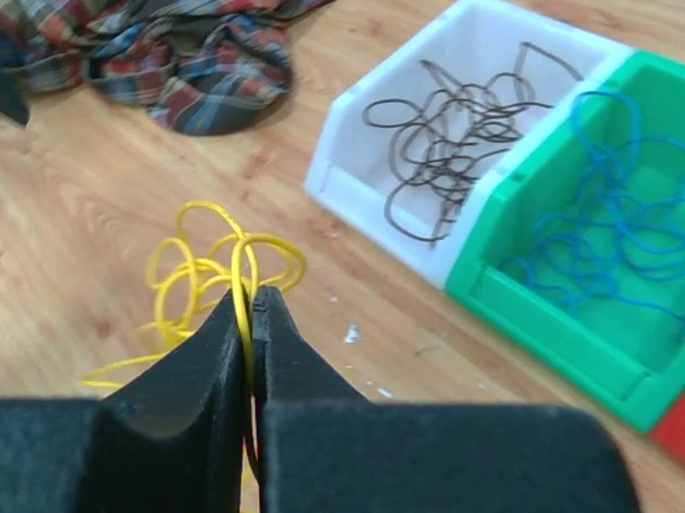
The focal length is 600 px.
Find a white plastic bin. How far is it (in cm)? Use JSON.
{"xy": [474, 38], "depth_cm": 43.0}
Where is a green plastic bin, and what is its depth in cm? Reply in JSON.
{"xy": [606, 358], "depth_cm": 28.8}
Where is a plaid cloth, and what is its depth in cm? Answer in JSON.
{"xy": [149, 17], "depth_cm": 51.3}
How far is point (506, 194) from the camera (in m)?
0.314
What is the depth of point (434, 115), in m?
0.437
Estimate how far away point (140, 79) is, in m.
0.528
